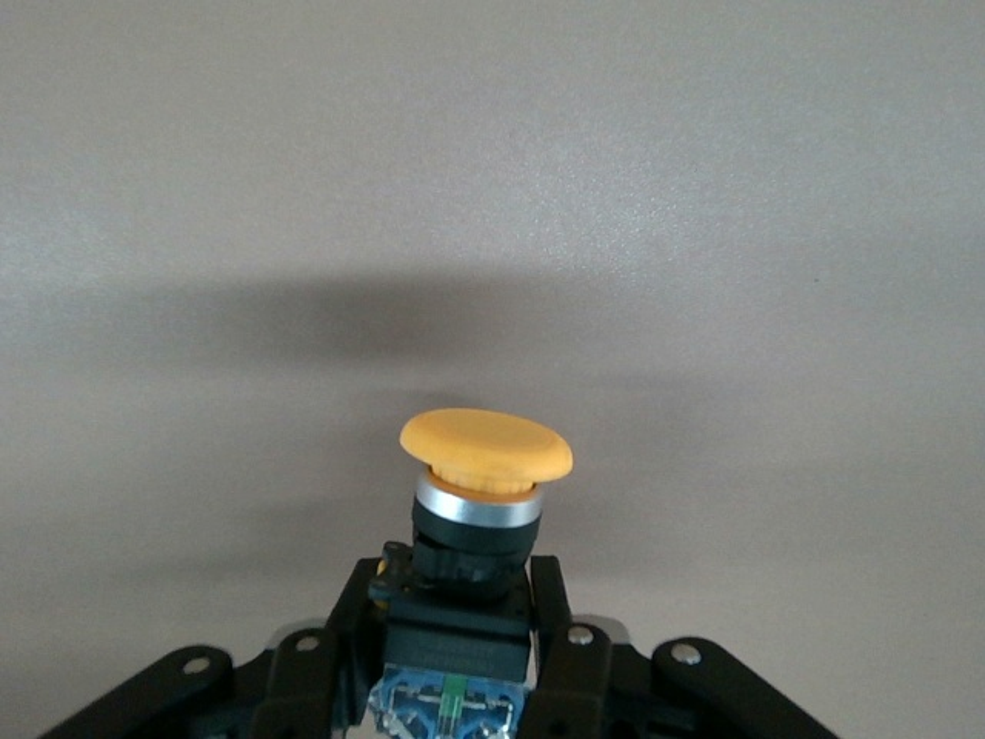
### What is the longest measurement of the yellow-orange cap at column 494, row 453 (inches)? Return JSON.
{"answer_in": 1.6}

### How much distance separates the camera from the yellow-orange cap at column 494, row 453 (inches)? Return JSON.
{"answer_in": 5.1}

